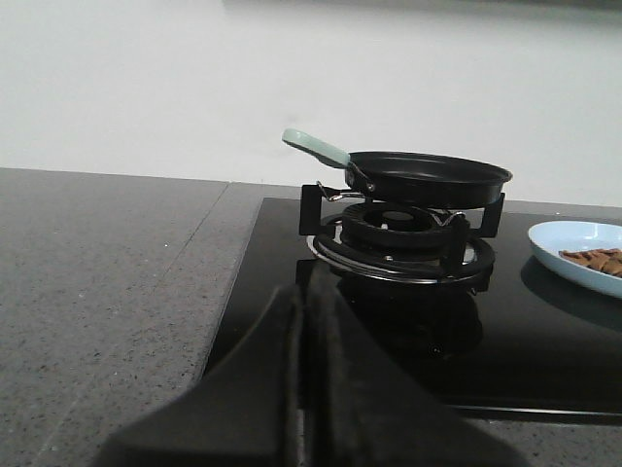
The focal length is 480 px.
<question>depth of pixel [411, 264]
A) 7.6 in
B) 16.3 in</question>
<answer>B</answer>
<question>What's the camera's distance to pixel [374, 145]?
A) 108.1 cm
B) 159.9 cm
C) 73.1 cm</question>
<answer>C</answer>
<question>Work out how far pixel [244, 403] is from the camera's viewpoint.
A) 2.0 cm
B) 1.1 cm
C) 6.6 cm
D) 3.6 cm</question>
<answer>C</answer>
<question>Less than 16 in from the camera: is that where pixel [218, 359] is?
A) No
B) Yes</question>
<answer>B</answer>
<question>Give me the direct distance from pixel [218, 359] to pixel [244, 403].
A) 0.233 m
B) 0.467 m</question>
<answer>A</answer>
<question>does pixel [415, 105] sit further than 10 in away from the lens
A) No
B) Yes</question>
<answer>B</answer>
